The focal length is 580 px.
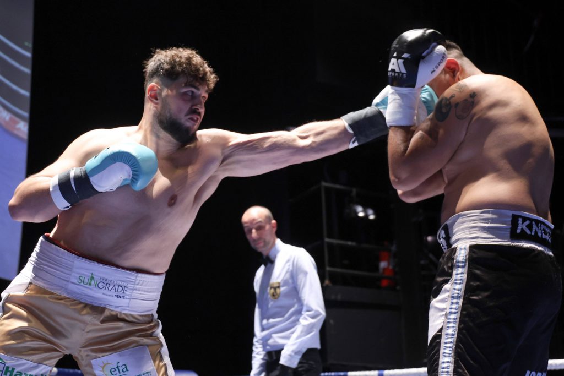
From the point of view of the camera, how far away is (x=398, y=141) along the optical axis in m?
1.81

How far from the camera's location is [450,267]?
62.2 inches

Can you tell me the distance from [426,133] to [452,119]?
87 millimetres

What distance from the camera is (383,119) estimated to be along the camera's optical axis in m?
2.20

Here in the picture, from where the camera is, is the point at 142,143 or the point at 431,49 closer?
the point at 431,49

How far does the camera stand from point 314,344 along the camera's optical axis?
347 centimetres

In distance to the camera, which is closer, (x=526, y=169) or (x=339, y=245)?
(x=526, y=169)

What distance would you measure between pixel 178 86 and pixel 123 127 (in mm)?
294

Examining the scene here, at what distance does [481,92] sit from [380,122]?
1.73 feet

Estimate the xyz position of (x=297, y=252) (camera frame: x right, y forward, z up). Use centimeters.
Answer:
(10, 379, -42)

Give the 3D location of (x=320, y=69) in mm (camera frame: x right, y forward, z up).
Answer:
(343, 5105, 1051)

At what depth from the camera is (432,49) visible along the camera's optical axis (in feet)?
5.96

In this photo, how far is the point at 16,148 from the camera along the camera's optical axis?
356 centimetres

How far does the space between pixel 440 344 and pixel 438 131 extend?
0.62m

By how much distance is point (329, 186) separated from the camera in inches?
262

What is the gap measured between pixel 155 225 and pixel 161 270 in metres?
0.18

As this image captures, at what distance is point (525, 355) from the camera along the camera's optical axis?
1.51 meters

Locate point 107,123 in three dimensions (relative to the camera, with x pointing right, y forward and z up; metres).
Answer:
(-1.49, 4.93, 0.55)

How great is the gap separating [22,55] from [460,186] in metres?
3.11

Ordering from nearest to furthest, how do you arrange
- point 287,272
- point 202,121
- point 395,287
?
1. point 287,272
2. point 202,121
3. point 395,287

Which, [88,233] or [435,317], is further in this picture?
[88,233]

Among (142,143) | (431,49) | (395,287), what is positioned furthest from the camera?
(395,287)

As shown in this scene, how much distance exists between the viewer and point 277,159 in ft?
7.30
